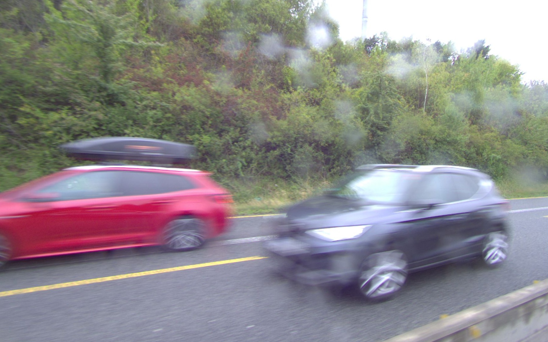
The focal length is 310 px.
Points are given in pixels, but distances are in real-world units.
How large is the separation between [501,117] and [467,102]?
3881 mm

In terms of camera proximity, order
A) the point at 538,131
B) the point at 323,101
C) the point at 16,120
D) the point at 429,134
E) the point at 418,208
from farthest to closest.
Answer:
the point at 538,131, the point at 429,134, the point at 323,101, the point at 16,120, the point at 418,208

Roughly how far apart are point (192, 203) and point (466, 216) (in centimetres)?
421

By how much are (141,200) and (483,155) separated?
25.2m

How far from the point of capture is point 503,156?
81.2 ft

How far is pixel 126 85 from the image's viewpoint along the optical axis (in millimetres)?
11297

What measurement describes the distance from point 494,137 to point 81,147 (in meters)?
27.8

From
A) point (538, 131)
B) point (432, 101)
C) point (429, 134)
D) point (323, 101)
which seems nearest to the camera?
point (323, 101)

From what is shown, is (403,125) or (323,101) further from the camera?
(403,125)

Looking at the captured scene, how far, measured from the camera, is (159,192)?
5.17 m

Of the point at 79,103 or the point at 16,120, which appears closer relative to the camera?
the point at 16,120

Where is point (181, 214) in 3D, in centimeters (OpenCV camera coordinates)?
(-156, 70, 528)

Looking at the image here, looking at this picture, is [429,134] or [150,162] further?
[429,134]

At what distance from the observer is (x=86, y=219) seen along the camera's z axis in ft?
15.1

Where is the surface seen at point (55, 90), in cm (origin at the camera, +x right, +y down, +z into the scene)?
(-735, -259, 1045)

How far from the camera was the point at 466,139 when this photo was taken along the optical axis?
78.9ft

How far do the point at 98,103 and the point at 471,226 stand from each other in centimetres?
1096

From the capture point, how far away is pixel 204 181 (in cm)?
575

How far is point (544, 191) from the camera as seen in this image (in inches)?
820

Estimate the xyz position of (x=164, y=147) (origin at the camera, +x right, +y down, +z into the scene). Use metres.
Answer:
(-4.38, -0.89, 12.47)

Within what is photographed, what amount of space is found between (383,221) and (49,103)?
449 inches

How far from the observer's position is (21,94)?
9940 millimetres

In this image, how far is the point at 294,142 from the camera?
14.7 metres
